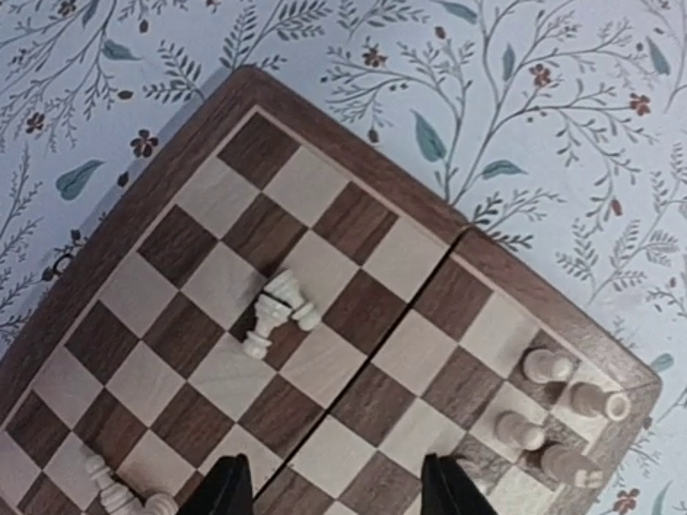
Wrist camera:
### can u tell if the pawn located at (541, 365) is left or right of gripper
right

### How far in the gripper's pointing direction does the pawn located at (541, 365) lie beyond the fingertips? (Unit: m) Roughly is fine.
0.10

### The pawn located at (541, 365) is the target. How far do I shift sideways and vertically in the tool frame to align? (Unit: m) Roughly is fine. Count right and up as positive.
[0.09, -0.06]

